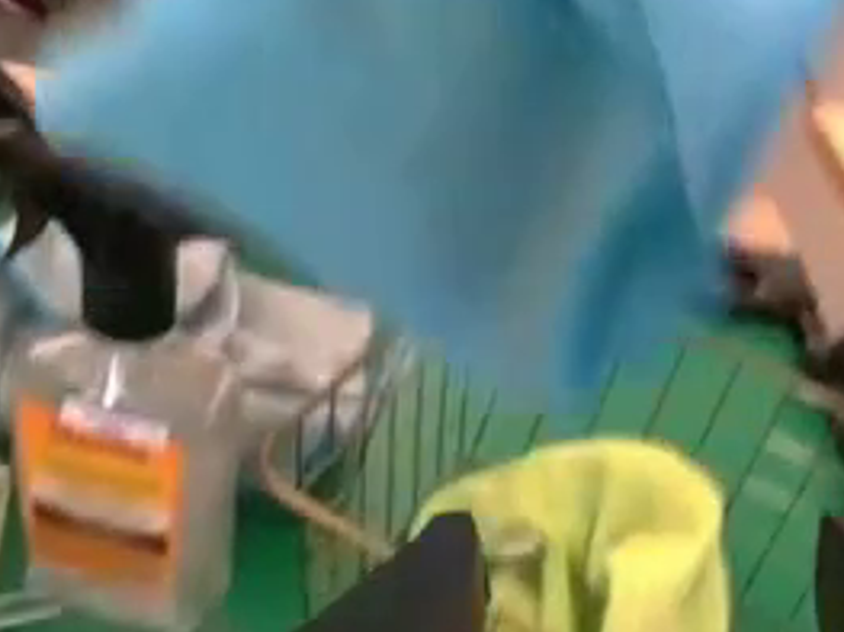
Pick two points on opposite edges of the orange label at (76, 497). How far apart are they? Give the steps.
Real size ~ 6.4 cm
Edge pixels: (20, 497), (181, 497)
Size in the image = 181 - 20 = 161 px
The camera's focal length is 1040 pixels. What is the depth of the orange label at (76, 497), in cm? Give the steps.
Distance from the camera = focal length * real size / size in the image = 1040 * 6.4 / 161 = 41.3 cm
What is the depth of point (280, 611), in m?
0.494
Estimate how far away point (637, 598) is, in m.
0.445
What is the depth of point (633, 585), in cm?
44.8
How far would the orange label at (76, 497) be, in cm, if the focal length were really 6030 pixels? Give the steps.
Distance from the camera = focal length * real size / size in the image = 6030 * 6.4 / 161 = 239.7 cm
